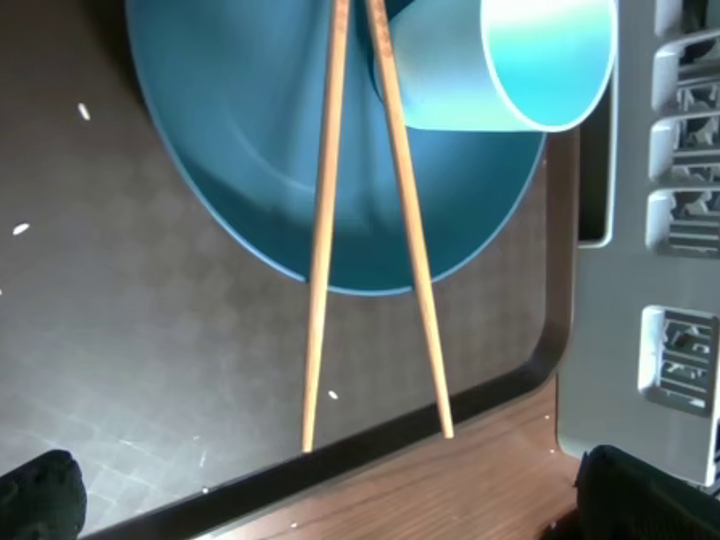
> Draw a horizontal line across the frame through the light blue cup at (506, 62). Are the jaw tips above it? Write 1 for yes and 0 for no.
0.
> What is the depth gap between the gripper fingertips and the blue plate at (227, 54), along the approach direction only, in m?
Something like 0.172 m.
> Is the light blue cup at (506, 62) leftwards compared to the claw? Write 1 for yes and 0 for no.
0
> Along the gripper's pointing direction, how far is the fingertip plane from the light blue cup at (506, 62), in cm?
The light blue cup at (506, 62): 20.0 cm.
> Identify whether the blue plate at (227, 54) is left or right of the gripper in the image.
Pretty sure it's left.
